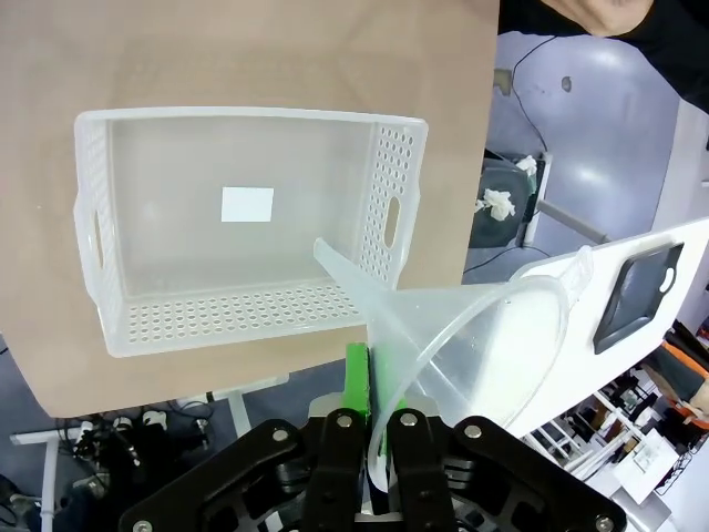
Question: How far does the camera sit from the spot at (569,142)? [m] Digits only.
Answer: 1.702

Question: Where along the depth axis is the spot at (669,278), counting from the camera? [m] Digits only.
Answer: 1.093

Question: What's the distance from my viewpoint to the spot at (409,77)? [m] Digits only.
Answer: 0.385

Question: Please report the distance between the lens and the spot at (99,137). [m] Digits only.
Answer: 0.267

